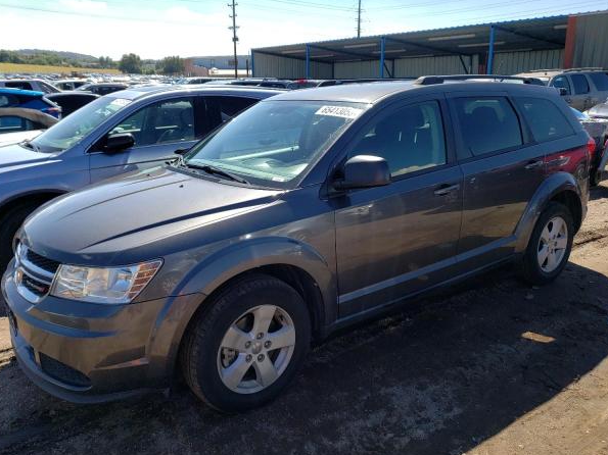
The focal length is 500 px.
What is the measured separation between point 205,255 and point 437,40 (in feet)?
98.4

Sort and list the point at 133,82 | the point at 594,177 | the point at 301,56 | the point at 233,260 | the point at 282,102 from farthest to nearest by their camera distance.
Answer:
the point at 301,56
the point at 133,82
the point at 594,177
the point at 282,102
the point at 233,260

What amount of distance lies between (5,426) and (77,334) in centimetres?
92

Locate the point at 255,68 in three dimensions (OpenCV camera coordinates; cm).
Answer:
(-387, -1280, 4046)

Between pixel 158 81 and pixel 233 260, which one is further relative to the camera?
pixel 158 81

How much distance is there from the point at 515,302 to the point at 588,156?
1.61 m

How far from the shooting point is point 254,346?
278cm

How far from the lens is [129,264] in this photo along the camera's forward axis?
7.89ft

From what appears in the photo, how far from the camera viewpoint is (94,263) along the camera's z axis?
2.42 metres

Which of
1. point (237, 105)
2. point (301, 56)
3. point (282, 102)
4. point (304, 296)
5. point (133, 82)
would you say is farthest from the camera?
point (301, 56)

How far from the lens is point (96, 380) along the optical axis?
2.45 meters

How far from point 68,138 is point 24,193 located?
903mm

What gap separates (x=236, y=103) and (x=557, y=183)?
3.66m

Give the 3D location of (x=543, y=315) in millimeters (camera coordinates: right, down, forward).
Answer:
(1940, 717, 4099)

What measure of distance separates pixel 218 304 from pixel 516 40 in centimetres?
2986

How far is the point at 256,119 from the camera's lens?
3923mm

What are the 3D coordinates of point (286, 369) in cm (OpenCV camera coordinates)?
(-10, 83, 295)

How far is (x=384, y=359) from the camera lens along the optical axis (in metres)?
3.46

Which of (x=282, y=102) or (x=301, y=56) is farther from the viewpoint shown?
(x=301, y=56)

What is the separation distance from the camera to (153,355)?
249 centimetres

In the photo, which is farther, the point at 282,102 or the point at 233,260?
the point at 282,102

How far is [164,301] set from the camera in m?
2.44

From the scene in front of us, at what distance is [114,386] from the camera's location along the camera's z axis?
2478 millimetres
